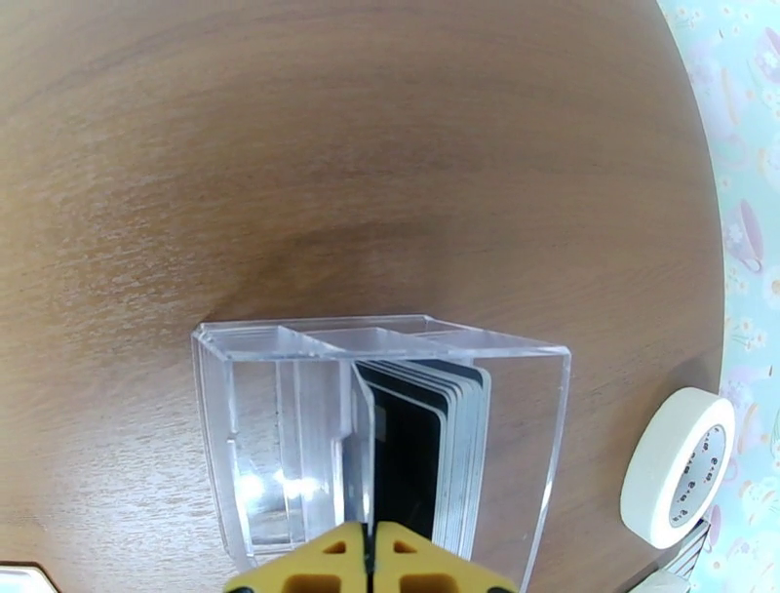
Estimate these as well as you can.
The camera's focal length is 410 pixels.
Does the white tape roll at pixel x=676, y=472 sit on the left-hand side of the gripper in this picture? nope
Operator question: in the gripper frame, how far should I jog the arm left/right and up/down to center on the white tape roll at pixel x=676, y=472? Move 183 mm to the right and 85 mm down.
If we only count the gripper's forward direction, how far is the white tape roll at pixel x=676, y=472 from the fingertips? About 70 mm along the axis.
